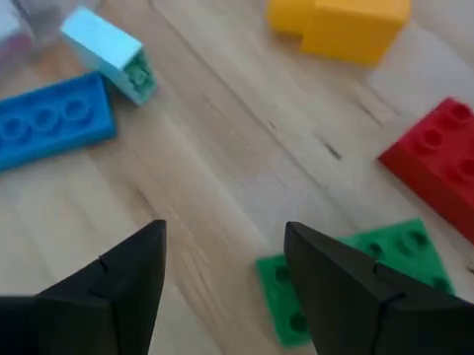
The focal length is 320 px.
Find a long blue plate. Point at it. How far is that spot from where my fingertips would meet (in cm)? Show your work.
Where the fingertips would meet: pixel (227, 233), depth ~ 10.9 cm
Long blue plate: pixel (14, 128), depth ~ 15.9 cm
Ahead = object depth - fingertip depth = 15.9 - 10.9 = 5.0 cm
Right of the fingertips ~ -10.1 cm
Down from the fingertips ~ -4.3 cm
Total distance = sqrt(ahead**2 + right**2 + down**2) = sqrt(5.0**2 + (-10.1)**2 + (-4.3)**2) = 12.1 cm
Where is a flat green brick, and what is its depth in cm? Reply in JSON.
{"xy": [401, 257], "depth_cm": 11.6}
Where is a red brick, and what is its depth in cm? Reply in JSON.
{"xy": [459, 169], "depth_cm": 12.2}
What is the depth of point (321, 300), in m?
0.080
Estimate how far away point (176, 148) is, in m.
0.157
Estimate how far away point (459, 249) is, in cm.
13.2
